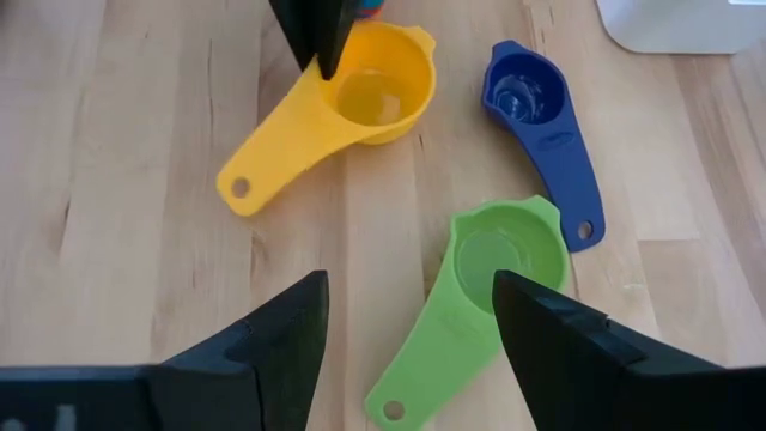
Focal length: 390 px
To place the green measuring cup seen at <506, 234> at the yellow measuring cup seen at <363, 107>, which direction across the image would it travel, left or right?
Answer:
left
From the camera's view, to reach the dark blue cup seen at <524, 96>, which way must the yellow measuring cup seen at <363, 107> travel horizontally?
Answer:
right
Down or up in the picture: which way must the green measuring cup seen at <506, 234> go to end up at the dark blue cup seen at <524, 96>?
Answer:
up
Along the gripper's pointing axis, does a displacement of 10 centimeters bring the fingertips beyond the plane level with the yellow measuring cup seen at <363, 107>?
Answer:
no
